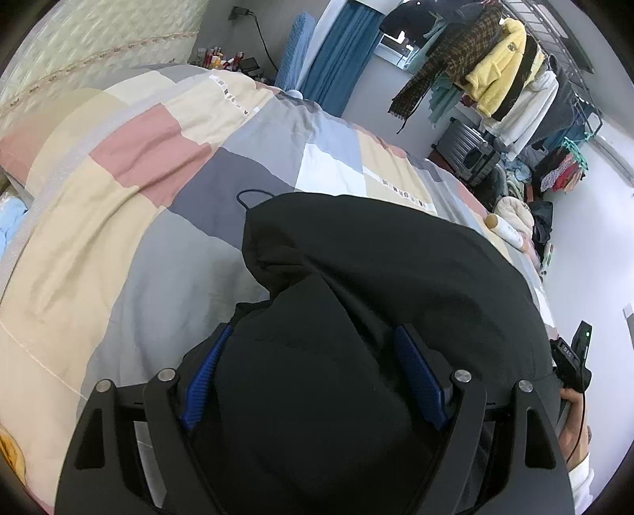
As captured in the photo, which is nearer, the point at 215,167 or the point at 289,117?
the point at 215,167

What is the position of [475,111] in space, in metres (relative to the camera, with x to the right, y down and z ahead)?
(1.469, -1.356, 1.535)

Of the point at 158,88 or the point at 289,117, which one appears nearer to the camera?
the point at 158,88

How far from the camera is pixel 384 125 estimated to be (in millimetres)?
1926

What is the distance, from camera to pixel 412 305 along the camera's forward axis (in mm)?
119

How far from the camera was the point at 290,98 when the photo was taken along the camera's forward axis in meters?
0.700

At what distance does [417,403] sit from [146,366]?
0.209 metres

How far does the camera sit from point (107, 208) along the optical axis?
0.214 m

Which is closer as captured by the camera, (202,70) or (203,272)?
(203,272)

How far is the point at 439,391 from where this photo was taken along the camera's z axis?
0.061m

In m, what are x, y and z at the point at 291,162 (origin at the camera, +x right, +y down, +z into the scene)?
(-0.043, -0.195, 0.453)

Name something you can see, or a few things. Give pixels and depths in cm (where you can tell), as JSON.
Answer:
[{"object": "large black garment", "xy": [377, 258]}, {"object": "quilted headboard", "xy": [99, 35]}, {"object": "patchwork bedspread", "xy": [158, 158], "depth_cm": 29.7}, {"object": "grey suitcase", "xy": [463, 146], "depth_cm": 157.6}, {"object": "yellow jacket", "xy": [499, 52]}]

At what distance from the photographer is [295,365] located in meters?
0.083

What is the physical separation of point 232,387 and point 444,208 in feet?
2.406

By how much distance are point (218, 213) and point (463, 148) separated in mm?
2067

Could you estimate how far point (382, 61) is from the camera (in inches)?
56.43

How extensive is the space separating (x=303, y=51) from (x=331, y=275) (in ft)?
3.835

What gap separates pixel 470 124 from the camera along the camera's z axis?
5.464 feet
